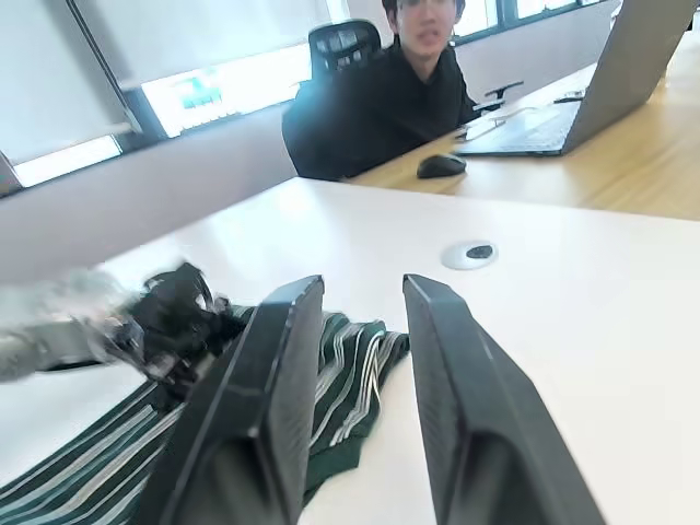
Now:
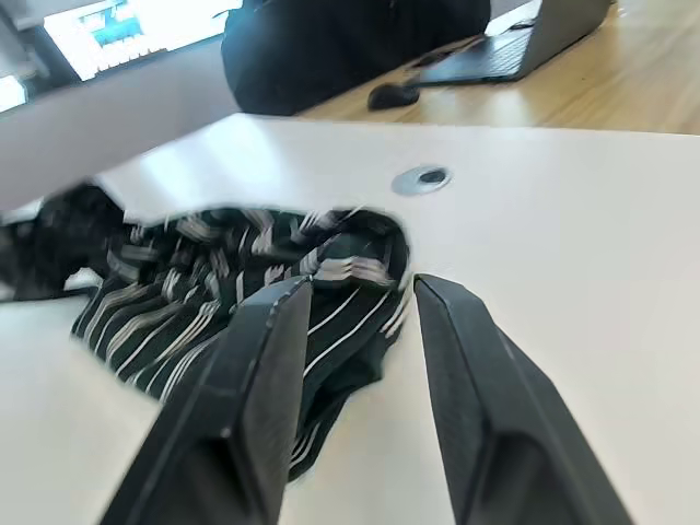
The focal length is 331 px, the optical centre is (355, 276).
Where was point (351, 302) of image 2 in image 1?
moved
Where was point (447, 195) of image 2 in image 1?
[495, 271]
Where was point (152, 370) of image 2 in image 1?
hidden
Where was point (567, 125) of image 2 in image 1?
[612, 206]
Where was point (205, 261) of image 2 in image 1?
hidden
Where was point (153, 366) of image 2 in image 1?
hidden
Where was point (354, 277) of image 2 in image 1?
moved
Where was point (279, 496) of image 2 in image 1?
on the gripper
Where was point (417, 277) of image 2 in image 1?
on the gripper
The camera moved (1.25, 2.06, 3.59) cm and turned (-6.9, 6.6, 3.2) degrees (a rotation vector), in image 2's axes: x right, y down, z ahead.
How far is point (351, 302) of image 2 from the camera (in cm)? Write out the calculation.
In image 1: it moved, so can't triangulate
Depth by eye ≈ 17.6 cm
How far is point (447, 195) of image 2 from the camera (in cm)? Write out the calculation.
In image 1: (495, 271)
Lens distortion: small
Without the rotation = (495, 271) rotated by (6.9, -6.6, -3.2) degrees = (452, 225)
Shift in y = 225 - 195 = 30 px
Pixels from centre = 225 - 276 = -51 px
Depth = (focal length * move down - pixels from centre * move ahead) / shift = (331 * 2.06 - (-51) * 3.59) / 30 = (681.86 - (-183.09)) / 30 = 864.95 / 30 = 28.8 cm
